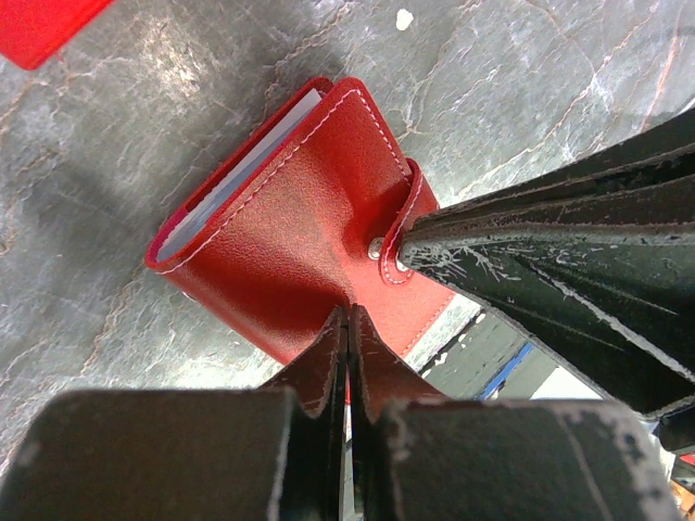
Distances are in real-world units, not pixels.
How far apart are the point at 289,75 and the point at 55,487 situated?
0.12 m

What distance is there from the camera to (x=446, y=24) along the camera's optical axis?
0.15 metres

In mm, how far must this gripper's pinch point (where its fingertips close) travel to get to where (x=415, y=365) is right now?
81

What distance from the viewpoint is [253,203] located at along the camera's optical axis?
111mm

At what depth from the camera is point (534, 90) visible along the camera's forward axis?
19.1cm

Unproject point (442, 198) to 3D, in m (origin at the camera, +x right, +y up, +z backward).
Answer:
(0.038, 0.027, -0.182)

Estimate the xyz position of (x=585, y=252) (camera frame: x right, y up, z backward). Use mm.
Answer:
(55, 2, -99)

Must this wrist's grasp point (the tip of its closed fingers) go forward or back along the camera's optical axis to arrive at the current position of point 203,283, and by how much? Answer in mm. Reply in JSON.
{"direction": "back", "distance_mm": 36}

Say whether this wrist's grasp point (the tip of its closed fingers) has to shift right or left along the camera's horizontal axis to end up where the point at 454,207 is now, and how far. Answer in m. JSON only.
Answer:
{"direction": "right", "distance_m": 0.031}

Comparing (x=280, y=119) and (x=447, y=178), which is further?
(x=447, y=178)

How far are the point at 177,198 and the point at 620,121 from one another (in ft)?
0.82

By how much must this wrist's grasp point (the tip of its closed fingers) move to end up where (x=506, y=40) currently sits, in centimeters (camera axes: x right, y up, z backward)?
(6.4, 10.9, -2.1)

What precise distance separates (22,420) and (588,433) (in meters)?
0.14

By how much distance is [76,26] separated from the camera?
0.06m

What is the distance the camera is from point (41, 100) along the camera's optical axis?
9.5cm

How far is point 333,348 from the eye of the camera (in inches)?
4.06

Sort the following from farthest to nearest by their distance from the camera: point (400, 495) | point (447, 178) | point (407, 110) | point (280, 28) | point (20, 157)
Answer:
point (447, 178)
point (407, 110)
point (280, 28)
point (20, 157)
point (400, 495)

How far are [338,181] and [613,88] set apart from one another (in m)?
0.19

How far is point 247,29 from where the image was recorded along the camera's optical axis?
0.11m

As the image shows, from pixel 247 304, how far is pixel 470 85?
12.1 centimetres

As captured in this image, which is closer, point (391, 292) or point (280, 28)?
point (280, 28)

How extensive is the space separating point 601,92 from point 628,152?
0.16m

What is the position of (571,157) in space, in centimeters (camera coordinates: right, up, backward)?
(11.8, 5.7, -23.0)

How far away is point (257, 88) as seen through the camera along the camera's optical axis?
12.1 centimetres

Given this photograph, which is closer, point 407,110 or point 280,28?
point 280,28

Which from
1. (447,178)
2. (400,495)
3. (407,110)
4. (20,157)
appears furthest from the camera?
(447,178)

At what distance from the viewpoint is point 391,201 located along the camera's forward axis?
13.9 cm
